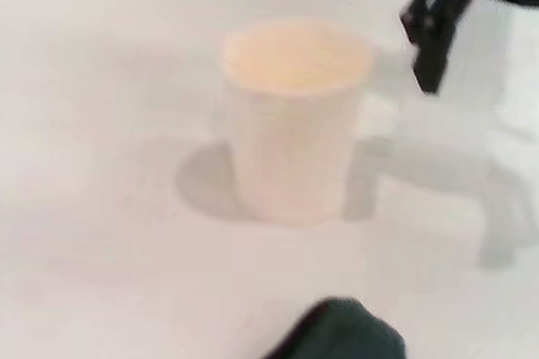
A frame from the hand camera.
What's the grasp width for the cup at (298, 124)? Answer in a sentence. For the cup at (298, 124), the width is 0.060m.
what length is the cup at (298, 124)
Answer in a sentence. The estimate for the length of the cup at (298, 124) is 0.098m.
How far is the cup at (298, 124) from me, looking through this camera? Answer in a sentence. By my estimate, the cup at (298, 124) is 0.394m from the camera.
